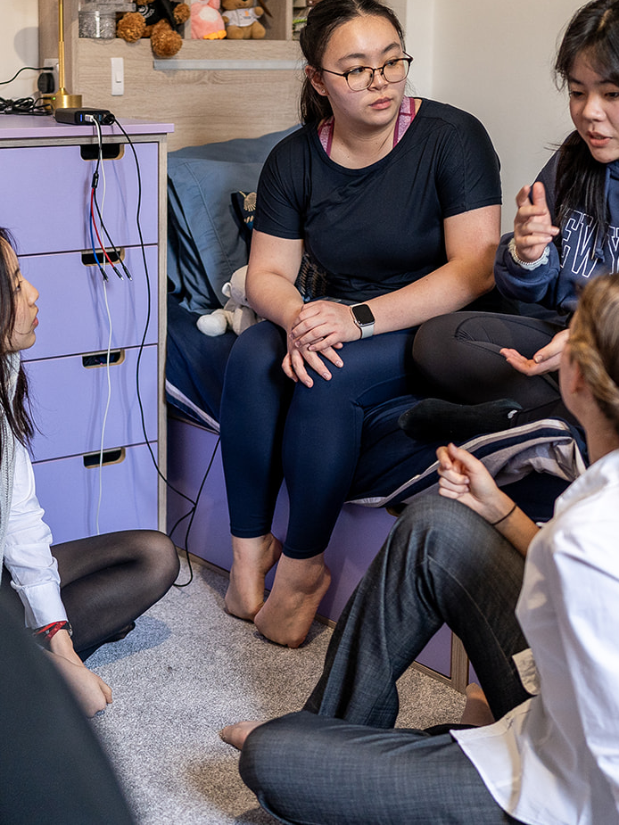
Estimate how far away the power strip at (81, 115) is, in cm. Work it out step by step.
Edge pixels: (53, 115), (114, 116)
Actual span ≈ 10.9 cm
Apparent span = √((114 − 53)² + (116 − 115)²) = 61 px
Focal length ≈ 1250 px
Distance from the camera = focal length × actual span ÷ apparent span = 1250 × 10.9 ÷ 61 = 223.4 cm
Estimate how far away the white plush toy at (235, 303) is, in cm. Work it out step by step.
Edge pixels: (246, 266), (199, 330)
Actual span ≈ 15.3 cm
Apparent span = √((246 − 199)² + (330 − 266)²) = 79 px
Distance from the camera = focal length × actual span ÷ apparent span = 1250 × 15.3 ÷ 79 = 242.1 cm
